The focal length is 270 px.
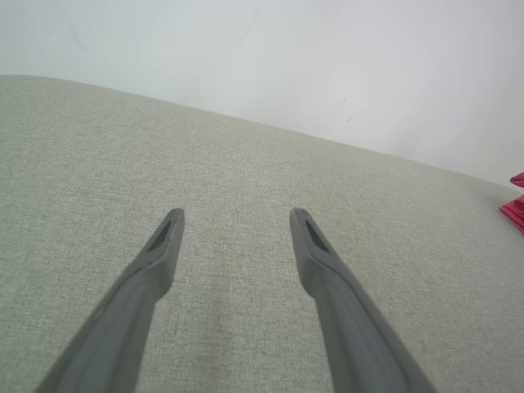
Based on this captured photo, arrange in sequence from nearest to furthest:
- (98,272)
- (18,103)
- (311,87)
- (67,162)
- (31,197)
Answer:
(98,272) < (31,197) < (67,162) < (18,103) < (311,87)

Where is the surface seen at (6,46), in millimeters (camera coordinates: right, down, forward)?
(-471, -278, 413)

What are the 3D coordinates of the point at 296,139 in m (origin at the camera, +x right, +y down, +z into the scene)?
(0.048, -0.082, 0.385)

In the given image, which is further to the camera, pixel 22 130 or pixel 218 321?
pixel 22 130

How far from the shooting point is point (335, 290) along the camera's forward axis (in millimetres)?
69

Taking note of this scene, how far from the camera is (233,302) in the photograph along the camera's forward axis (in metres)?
0.165

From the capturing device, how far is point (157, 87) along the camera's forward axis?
19.75 inches

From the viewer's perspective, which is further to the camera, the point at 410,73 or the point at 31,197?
the point at 410,73

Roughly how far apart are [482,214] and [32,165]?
0.526 meters

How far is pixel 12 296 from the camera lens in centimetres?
12.6

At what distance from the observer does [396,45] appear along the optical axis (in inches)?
20.46

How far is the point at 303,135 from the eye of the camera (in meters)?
0.408

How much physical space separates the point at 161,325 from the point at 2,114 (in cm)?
27.1

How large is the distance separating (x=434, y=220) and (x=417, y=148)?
1.427ft

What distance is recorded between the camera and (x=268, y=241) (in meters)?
0.207

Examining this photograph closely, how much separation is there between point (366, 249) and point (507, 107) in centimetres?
67.3

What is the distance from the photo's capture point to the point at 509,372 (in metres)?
0.203

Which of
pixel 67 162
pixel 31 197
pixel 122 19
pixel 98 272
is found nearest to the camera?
pixel 98 272

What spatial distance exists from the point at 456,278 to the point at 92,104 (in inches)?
16.54

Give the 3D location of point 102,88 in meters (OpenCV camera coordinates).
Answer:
(-0.229, -0.156, 0.351)

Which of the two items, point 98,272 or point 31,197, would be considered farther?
point 31,197

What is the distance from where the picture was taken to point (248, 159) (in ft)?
0.941
